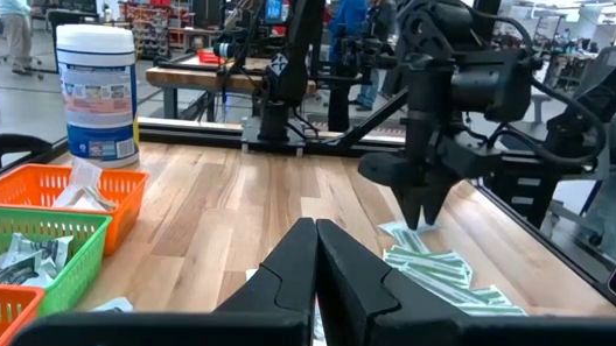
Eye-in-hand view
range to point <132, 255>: 39.4 cm
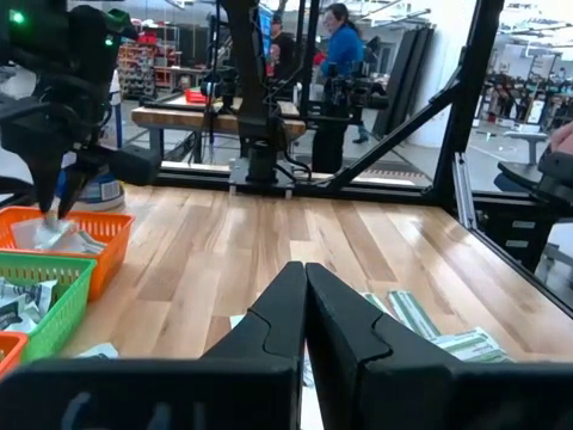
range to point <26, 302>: 33.6 cm
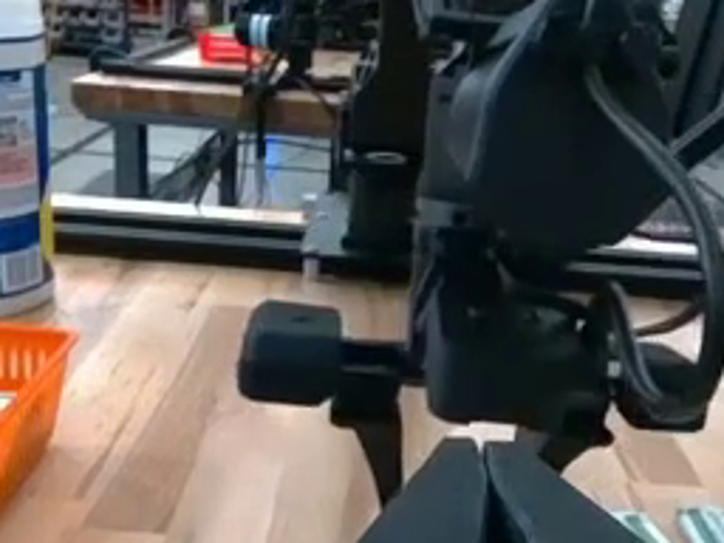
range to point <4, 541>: 39.6 cm
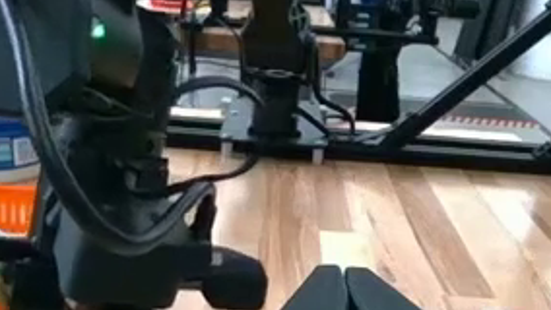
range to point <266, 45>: 69.8 cm
